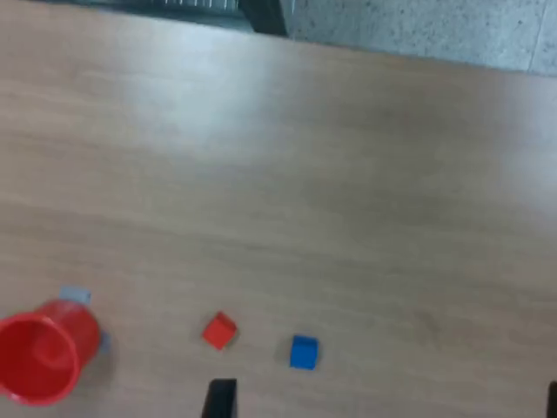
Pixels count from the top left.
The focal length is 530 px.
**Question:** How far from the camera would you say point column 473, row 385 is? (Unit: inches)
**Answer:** 22.3

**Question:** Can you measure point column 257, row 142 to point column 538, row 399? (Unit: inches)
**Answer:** 15.7

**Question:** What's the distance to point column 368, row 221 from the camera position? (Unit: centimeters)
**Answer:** 54.9

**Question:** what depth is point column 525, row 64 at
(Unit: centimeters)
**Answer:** 119.8

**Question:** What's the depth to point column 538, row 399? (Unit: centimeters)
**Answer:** 56.5

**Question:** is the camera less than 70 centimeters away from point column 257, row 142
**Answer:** Yes

